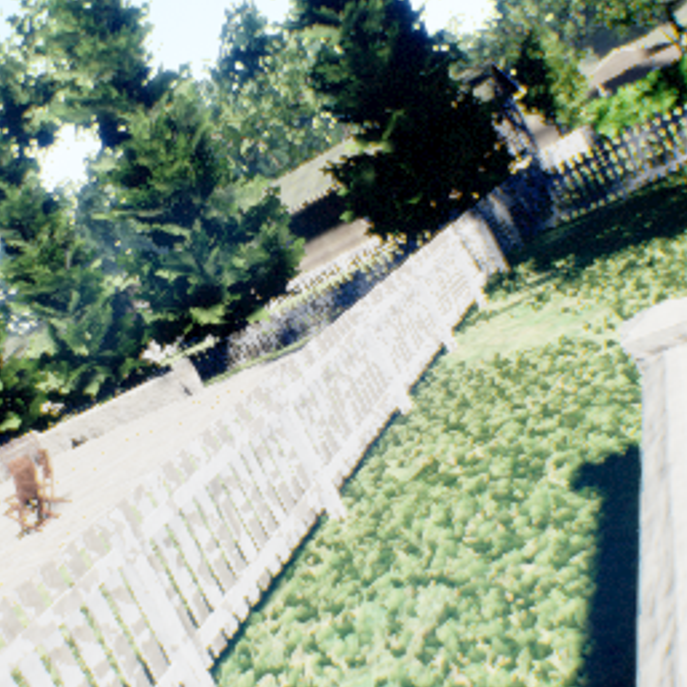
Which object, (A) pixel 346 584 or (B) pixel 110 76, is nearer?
(A) pixel 346 584

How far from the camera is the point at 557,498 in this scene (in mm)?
5891

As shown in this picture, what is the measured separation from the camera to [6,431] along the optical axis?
1163 inches

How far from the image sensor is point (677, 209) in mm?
14794

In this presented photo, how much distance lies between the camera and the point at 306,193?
46598mm

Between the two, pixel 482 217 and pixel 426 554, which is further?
pixel 482 217

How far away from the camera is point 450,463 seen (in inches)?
302

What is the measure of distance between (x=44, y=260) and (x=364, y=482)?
21.0 metres

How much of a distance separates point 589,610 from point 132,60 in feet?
77.5

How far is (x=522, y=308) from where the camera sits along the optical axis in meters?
13.2

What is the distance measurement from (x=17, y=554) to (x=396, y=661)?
1008 centimetres

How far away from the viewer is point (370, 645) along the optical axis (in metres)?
5.14

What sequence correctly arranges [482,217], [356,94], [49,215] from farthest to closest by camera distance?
[49,215]
[356,94]
[482,217]

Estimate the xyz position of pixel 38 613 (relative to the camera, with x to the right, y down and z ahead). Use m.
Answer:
(-1.68, 1.47, 4.47)

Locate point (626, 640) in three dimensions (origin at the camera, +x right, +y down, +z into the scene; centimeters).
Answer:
(127, 137, 422)

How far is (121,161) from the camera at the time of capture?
81.2 feet

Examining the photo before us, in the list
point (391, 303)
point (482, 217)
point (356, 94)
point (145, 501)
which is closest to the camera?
point (145, 501)

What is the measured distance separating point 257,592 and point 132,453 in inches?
491

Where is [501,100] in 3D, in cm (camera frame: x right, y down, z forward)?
(402, -655, 2385)

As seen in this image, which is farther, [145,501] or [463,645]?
[145,501]

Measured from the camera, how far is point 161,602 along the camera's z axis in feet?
17.1

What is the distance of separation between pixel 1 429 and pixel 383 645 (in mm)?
26084

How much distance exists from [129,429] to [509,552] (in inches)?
745
